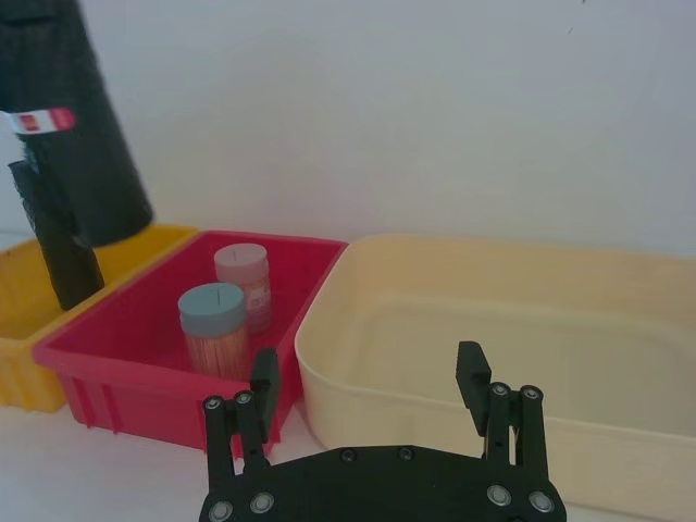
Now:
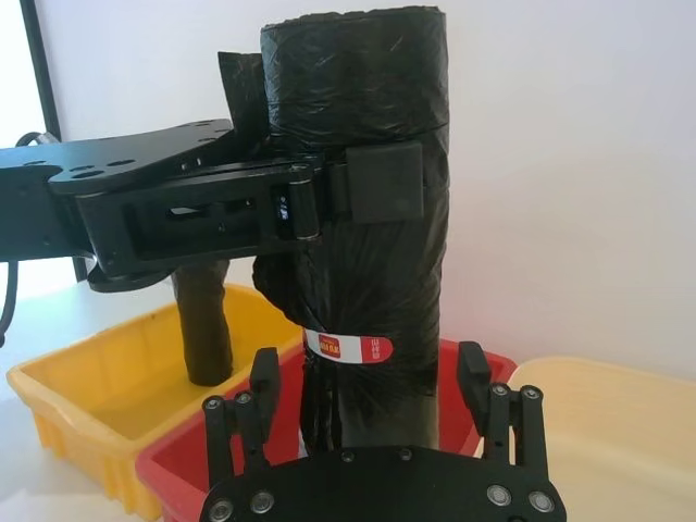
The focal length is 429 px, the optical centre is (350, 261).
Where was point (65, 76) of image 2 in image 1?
out of view
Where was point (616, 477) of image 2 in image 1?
[426, 312]
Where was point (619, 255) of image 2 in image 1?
[419, 151]
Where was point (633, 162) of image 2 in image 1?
[420, 76]
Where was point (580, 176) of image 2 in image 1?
[386, 90]
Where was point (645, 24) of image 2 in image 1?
out of view
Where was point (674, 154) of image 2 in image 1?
[446, 69]
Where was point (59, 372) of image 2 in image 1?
out of view
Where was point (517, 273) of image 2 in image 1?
[349, 176]
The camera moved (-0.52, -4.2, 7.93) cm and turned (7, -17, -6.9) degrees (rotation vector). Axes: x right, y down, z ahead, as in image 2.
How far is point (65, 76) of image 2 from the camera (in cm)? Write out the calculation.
Same point in image 1: out of view, so can't triangulate
Depth by eye ≈ 71.4 cm
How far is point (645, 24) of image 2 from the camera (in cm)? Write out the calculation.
Same point in image 1: out of view, so can't triangulate
Depth by eye ≈ 30.7 cm
